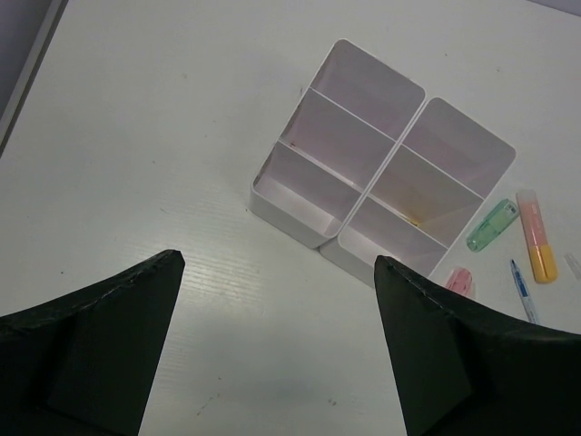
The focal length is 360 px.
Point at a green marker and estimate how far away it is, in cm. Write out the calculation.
Pixel: (505, 213)
Edges: (484, 218), (500, 234)
Size in pixels = √((500 - 484)² + (234 - 218)²) = 23 px
True size ≈ 2.8 cm
Depth = focal length × true size / size in pixels = 360 × 2.8 / 23 = 43.8 cm
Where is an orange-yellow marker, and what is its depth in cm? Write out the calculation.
Pixel: (543, 263)
Edges: (525, 190), (548, 282)
Size in pixels = √((548 - 525)² + (282 - 190)²) = 95 px
True size ≈ 11.9 cm
Depth = focal length × true size / size in pixels = 360 × 11.9 / 95 = 45.1 cm
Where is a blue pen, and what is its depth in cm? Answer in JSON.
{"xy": [521, 286], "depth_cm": 43.1}
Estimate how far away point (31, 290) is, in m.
0.345
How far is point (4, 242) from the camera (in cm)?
35.1
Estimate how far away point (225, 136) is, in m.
0.414
